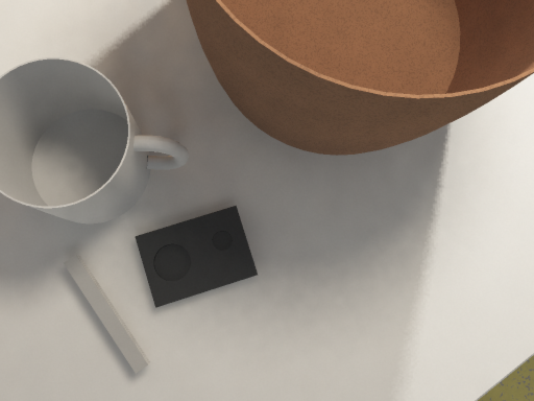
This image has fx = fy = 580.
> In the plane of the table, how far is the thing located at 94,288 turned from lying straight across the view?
About 55 degrees
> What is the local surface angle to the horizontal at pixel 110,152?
About 0 degrees
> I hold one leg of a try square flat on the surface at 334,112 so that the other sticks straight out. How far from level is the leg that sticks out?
About 1 degree
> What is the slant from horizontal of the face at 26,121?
About 89 degrees
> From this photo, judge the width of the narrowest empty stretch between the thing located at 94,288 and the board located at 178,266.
About 2.6 centimetres
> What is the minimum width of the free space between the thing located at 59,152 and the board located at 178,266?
About 2.1 centimetres
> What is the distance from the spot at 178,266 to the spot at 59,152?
About 12.6 centimetres
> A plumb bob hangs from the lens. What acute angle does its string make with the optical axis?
About 9 degrees
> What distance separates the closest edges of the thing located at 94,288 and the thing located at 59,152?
About 2.4 centimetres
